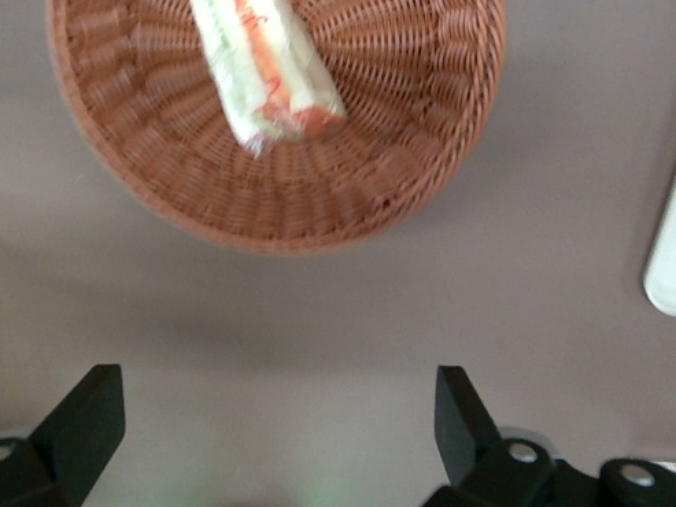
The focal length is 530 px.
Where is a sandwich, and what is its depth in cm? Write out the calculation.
Position in the image: (257, 39)
Opposite edges: (204, 59), (295, 13)
Size in the image = √((295 - 204)² + (59 - 13)²) = 102 px
Physical size ≈ 5.9 cm
Distance = focal length × physical size / size in the image = 530 × 5.9 / 102 = 30.7 cm
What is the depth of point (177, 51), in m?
0.388
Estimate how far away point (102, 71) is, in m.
0.377
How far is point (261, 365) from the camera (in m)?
0.514
